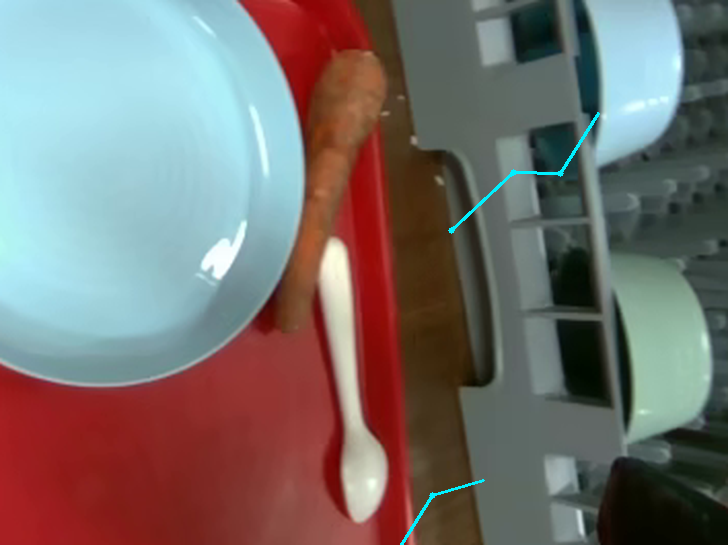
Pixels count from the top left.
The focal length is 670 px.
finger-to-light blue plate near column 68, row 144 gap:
21 cm
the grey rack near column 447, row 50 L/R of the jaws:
right
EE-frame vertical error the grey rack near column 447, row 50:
1 cm up
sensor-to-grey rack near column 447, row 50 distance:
38 cm
